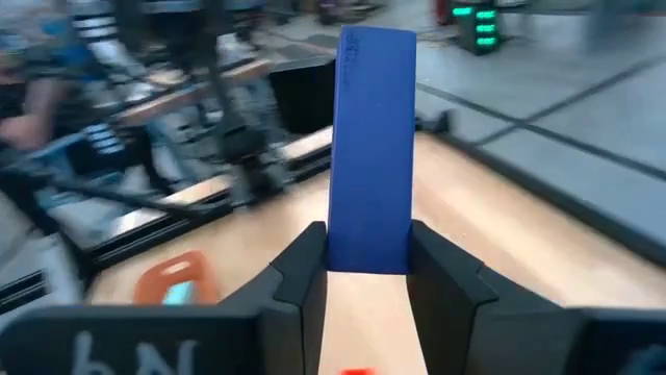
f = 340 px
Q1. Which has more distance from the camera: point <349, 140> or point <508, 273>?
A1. Point <508, 273>

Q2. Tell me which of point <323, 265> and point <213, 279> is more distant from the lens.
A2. Point <213, 279>

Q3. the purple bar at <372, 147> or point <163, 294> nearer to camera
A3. The purple bar at <372, 147>

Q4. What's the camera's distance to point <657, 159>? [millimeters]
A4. 1625 mm

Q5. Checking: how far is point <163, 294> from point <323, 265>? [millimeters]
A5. 504 mm

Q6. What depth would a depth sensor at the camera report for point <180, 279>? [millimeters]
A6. 509 mm

